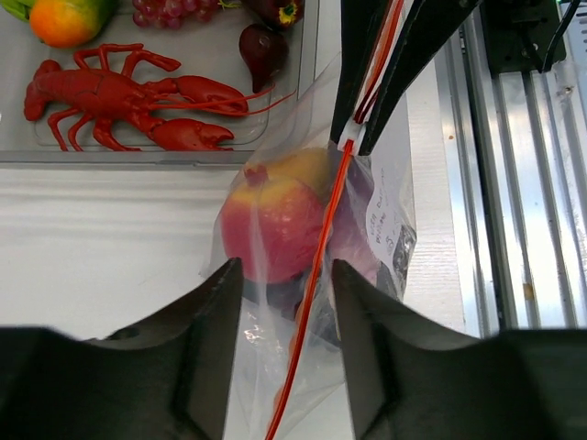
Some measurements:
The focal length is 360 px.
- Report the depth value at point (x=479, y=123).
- 36.4 cm from the camera.
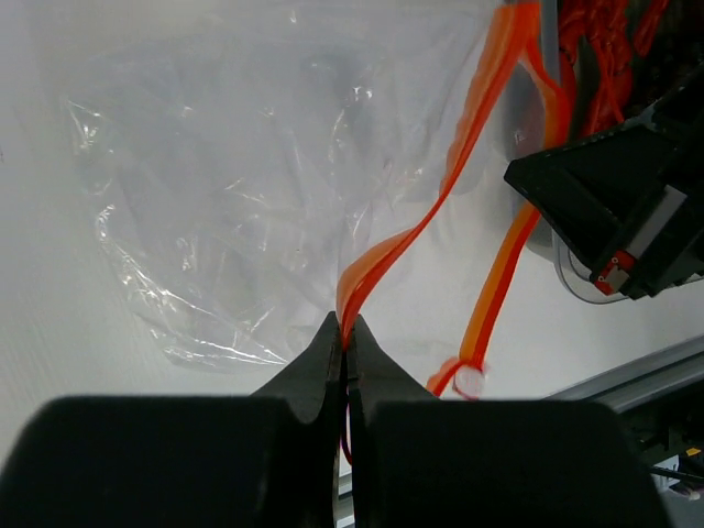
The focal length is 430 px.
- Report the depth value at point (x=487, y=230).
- 36.3 cm from the camera.
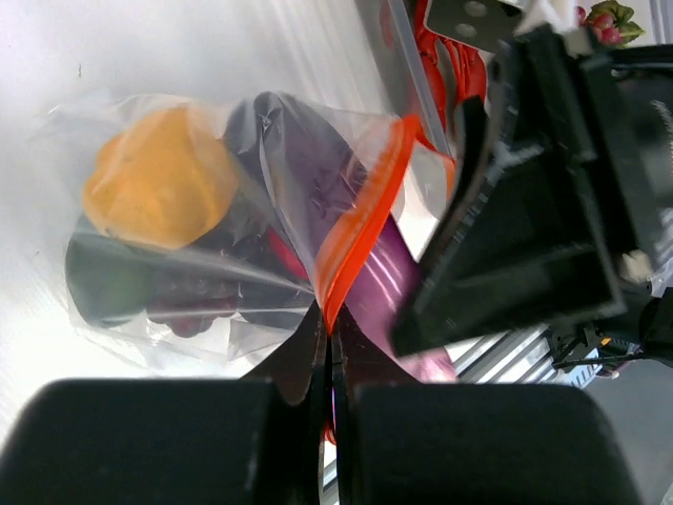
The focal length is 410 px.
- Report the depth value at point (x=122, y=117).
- 29.5 cm from the camera.
